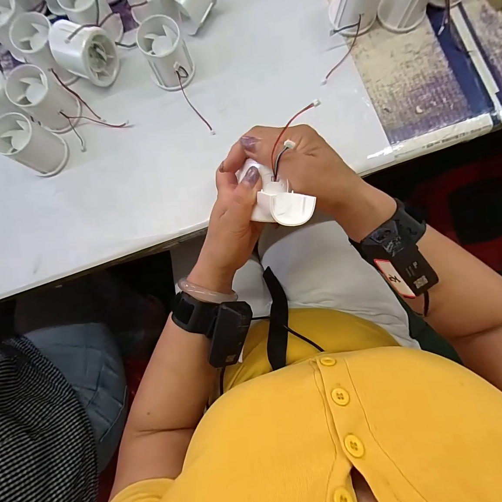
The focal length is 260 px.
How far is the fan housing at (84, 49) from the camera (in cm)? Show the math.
Edge pixels: (48, 32), (119, 68)
Physical size ≈ 9.6 cm
Size in pixels = sqrt((119 - 48)^2 + (68 - 32)^2) = 80 px
Distance from the camera = focal length * physical size / size in pixels = 260 * 9.6 / 80 = 31.2 cm
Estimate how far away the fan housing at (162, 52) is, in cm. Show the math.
Edge pixels: (147, 18), (180, 89)
Physical size ≈ 9.6 cm
Size in pixels = sqrt((180 - 147)^2 + (89 - 18)^2) = 78 px
Distance from the camera = focal length * physical size / size in pixels = 260 * 9.6 / 78 = 32.0 cm
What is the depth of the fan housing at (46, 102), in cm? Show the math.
Edge pixels: (12, 69), (75, 116)
Physical size ≈ 9.6 cm
Size in pixels = sqrt((75 - 12)^2 + (116 - 69)^2) = 79 px
Distance from the camera = focal length * physical size / size in pixels = 260 * 9.6 / 79 = 31.6 cm
